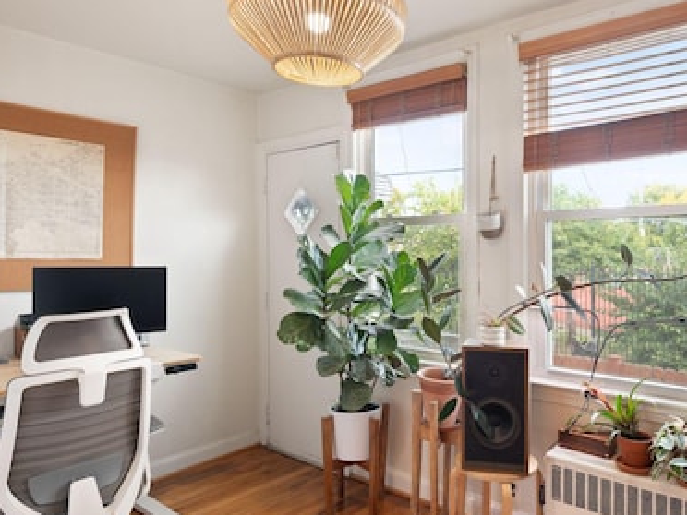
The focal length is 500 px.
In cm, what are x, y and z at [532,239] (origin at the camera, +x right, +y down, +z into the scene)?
(95, -9, 238)

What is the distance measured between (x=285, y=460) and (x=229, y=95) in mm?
2559

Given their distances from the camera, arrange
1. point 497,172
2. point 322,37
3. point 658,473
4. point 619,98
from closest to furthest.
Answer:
1. point 322,37
2. point 658,473
3. point 619,98
4. point 497,172

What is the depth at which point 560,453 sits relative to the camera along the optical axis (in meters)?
2.02

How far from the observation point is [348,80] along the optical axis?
1.61 metres

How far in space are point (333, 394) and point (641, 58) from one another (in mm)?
2572

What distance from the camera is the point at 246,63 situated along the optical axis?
10.6ft

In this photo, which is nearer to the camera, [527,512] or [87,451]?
[87,451]

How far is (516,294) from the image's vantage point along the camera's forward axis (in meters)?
2.40

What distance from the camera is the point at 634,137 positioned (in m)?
1.99

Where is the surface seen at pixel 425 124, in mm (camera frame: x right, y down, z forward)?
(490, -765, 2849)

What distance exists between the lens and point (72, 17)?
273 cm

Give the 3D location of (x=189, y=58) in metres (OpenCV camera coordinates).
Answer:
(-0.88, -1.19, 3.20)

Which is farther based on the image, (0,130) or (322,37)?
(0,130)

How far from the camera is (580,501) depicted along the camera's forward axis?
1.91m

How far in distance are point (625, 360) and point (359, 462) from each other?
147 cm

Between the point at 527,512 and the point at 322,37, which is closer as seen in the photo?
the point at 322,37

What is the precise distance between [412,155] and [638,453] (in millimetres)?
1919

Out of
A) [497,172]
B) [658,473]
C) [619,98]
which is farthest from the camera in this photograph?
[497,172]

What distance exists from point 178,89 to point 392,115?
4.81 ft

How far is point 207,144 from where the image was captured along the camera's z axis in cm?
362

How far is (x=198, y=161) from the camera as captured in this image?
3577 millimetres

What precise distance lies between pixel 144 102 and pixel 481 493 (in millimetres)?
3012
